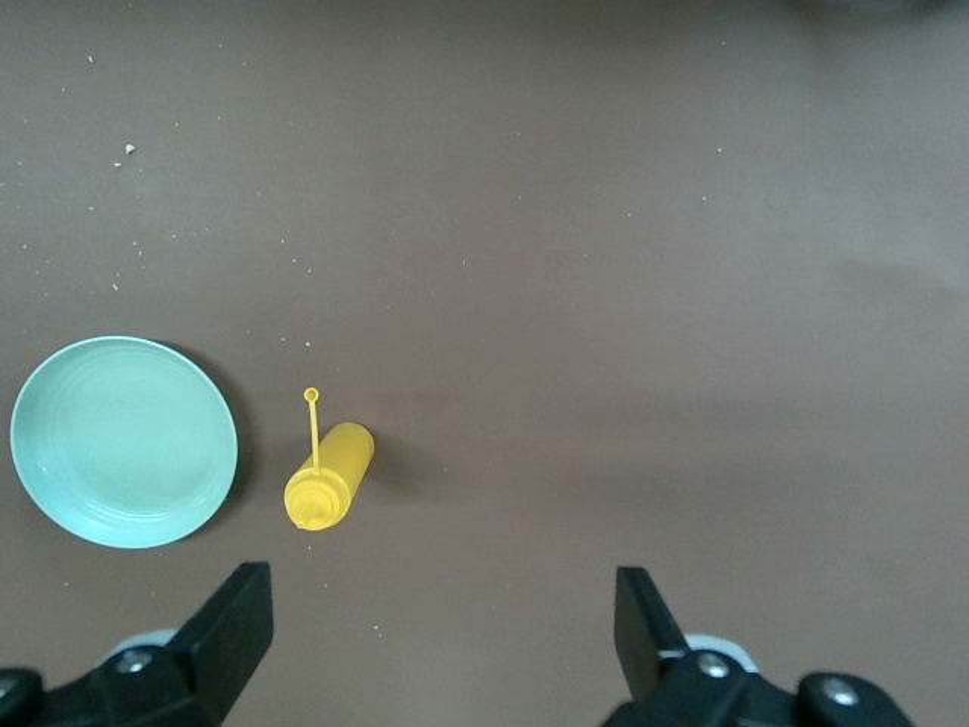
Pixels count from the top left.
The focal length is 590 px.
[INFO] TCP to the yellow squeeze bottle at pixel x=321, y=491 along tool axis: 245 millimetres.
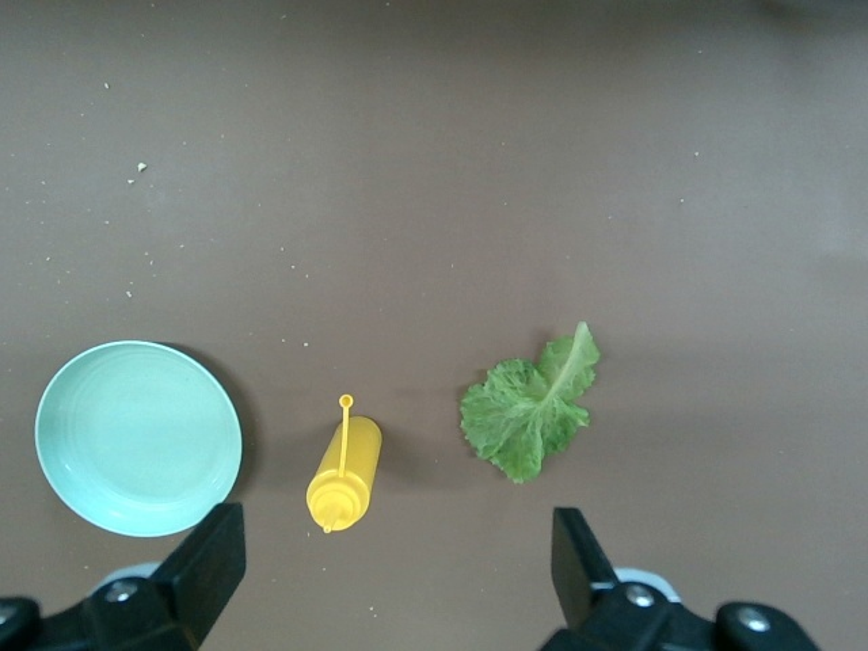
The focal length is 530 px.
[INFO] TCP to the green lettuce leaf at pixel x=522, y=417 along tool axis: 351 millimetres.
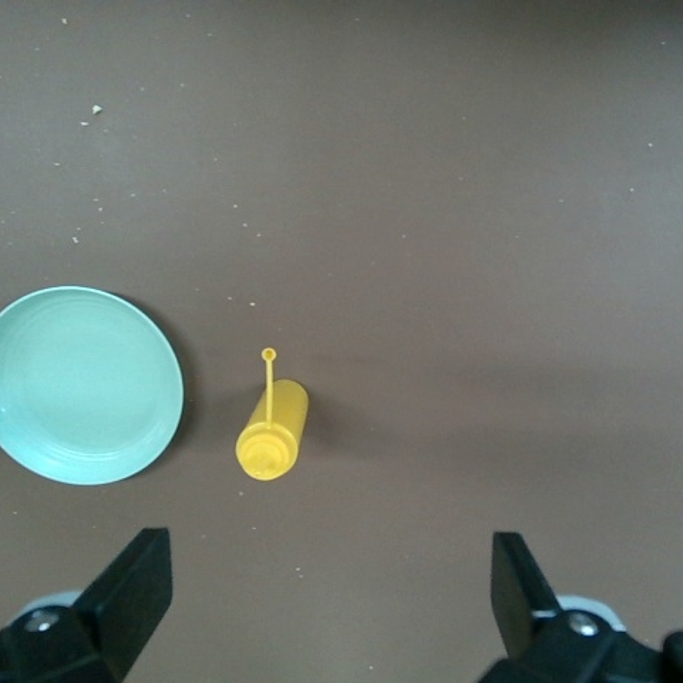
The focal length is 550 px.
[INFO] TCP to the yellow squeeze bottle at pixel x=271, y=437 along tool axis: 253 millimetres.
